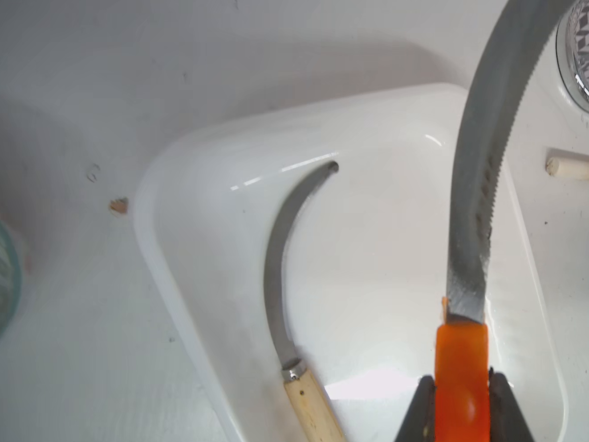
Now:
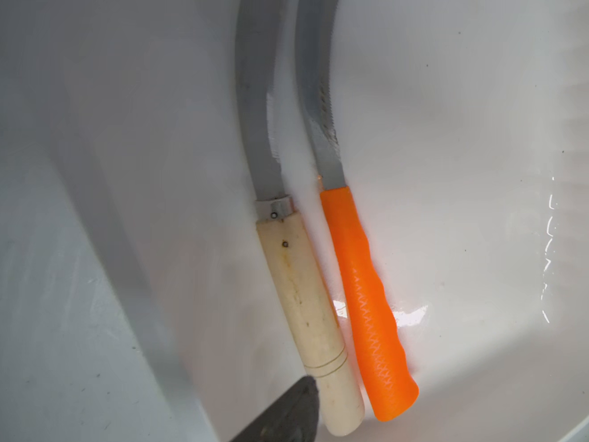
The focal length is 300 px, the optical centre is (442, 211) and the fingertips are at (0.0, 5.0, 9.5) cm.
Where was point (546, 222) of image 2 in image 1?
[487, 308]
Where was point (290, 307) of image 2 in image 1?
[309, 431]
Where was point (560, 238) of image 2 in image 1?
[501, 318]
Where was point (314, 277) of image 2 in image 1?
[322, 408]
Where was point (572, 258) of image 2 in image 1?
[515, 333]
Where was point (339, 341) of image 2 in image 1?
out of view
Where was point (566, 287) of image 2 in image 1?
[517, 353]
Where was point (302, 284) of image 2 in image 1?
[315, 415]
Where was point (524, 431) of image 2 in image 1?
out of view
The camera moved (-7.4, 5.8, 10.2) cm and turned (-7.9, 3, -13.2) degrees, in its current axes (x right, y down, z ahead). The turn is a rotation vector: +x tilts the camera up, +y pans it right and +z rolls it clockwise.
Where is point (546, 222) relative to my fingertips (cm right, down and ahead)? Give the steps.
Match in image 1: (487, 308)
Lens distortion: small
With the camera's turn undone = (487, 308) rotated by (7.9, -3, 13.2) degrees = (452, 270)
Disparity in x = 452 − 546 = -94 px
Pixels from centre = 452 − 442 = 10 px
Depth = (focal length × move right − pixels from centre × move ahead) / disparity = (300 × (-7.4) − 10 × 10.2) / (-94) = (-2220 − 102) / (-94) = -2322 / (-94) = 24.7 cm
Right of the camera ≈ 8.5 cm
Down from the camera ≈ 0.7 cm
Offset = (right, down, depth) − fingertips = (8.5, 0.7, 24.7) − (0.0, 5.0, 9.5) = (8.5, -4.3, 15.2) cm
Is that point where the fingertips would close? no
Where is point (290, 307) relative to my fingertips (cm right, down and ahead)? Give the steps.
Match in image 1: (309, 431)
Lens distortion: small, but non-square pixels can throw off triangulation
Estimated depth ≈ 15.6 cm
Right of the camera ≈ -8.0 cm
Down from the camera ≈ 4.7 cm
Offset = (right, down, depth) − fingertips = (-8.0, 4.7, 15.6) − (0.0, 5.0, 9.5) = (-8.0, -0.3, 6.1) cm
Is that point where the fingertips would close? no
